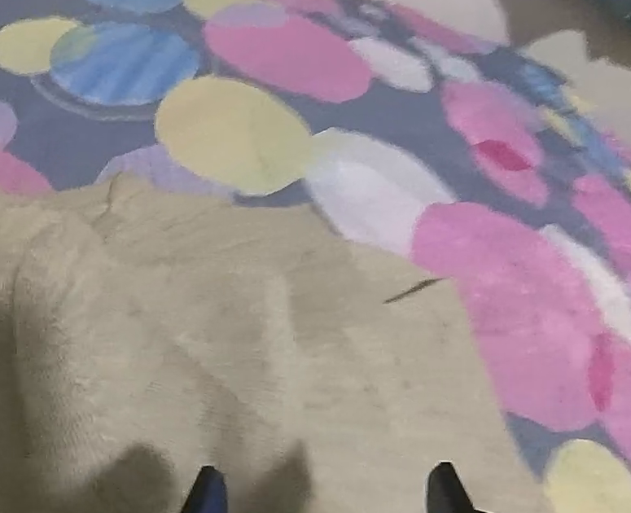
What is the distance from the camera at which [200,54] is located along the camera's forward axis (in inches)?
13.67

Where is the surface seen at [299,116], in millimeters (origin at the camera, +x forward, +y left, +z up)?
(337, 11, 97)

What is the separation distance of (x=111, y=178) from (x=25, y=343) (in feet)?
0.34

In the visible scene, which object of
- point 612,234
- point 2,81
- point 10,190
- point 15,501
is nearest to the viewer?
point 15,501

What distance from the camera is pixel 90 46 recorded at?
310 millimetres

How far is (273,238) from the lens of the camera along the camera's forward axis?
24.9cm

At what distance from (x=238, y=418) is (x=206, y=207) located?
0.370 feet

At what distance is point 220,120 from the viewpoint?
30.4 cm

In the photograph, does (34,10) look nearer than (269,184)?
No

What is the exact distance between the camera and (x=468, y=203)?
13.62 inches

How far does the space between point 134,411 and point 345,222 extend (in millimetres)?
160

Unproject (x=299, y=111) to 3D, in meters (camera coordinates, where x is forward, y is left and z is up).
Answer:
(0.342, 0.012, 0.103)

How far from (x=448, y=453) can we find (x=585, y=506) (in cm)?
9.8

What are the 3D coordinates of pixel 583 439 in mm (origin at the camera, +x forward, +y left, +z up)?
(243, -155, -99)

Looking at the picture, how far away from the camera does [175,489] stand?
153mm

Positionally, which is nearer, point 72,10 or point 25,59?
point 25,59

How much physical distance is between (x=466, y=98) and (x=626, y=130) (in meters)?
0.94

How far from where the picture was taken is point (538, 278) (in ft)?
1.05

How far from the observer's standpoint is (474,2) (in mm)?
695

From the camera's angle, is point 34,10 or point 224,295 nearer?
point 224,295

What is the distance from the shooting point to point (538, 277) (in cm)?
32.1

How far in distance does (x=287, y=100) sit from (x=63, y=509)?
29.2 cm

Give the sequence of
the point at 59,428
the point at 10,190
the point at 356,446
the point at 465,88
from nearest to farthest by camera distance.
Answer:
1. the point at 59,428
2. the point at 356,446
3. the point at 10,190
4. the point at 465,88
